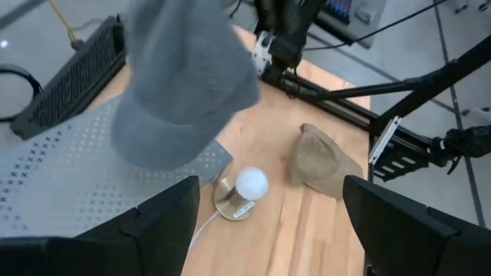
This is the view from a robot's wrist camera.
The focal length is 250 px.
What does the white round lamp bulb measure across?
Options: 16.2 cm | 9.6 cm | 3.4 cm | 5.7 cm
5.7 cm
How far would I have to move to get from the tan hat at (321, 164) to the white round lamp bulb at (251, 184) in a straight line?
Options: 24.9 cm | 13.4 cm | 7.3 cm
24.9 cm
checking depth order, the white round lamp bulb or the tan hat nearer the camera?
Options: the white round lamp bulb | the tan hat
the white round lamp bulb
